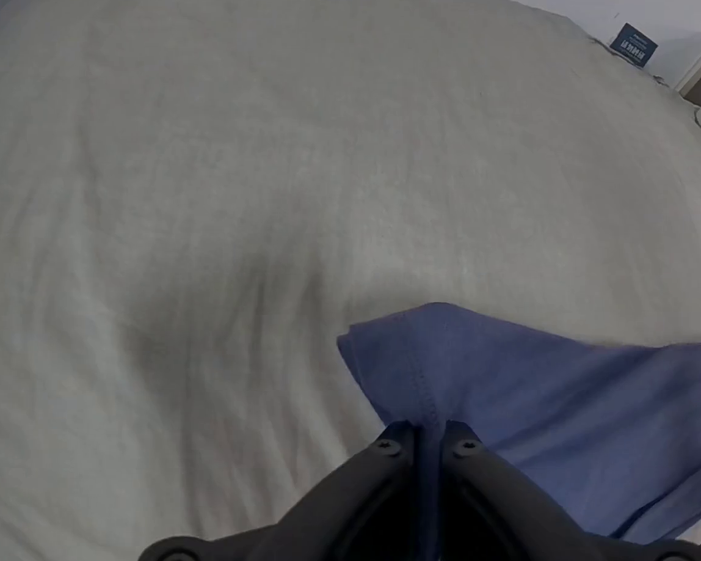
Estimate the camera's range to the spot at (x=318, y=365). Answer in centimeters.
Estimated at 16.9 centimetres.
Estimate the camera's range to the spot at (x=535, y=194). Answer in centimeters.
Estimated at 25.5 centimetres.
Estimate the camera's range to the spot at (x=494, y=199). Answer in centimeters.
Estimated at 24.1 centimetres.
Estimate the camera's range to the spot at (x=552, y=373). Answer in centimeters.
Estimated at 16.6 centimetres.
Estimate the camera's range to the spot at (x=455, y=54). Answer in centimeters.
Estimated at 34.6 centimetres.
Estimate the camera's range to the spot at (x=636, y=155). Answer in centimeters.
Estimated at 35.0 centimetres.
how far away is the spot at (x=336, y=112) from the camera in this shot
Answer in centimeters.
25.4 centimetres, roughly.
